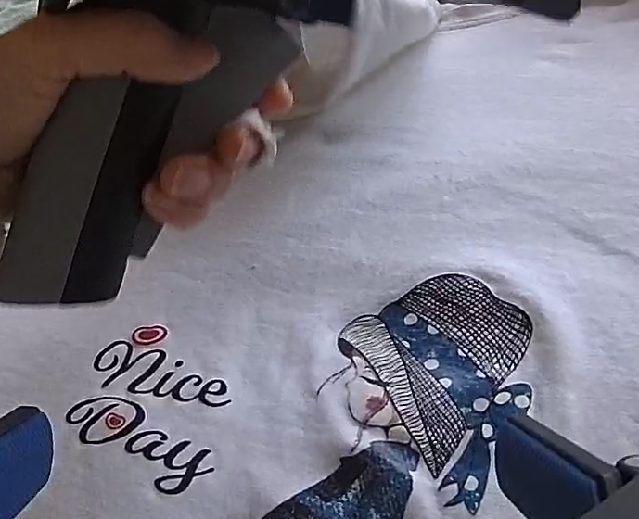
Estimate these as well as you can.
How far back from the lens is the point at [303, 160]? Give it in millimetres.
Somewhere near 307mm.
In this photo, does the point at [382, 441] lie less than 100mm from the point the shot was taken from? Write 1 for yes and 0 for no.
0
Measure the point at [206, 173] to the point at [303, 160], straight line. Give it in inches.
roughly 3.9in
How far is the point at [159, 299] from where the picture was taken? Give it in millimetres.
Around 268mm.
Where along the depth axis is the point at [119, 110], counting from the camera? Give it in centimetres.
Maybe 19.8cm.
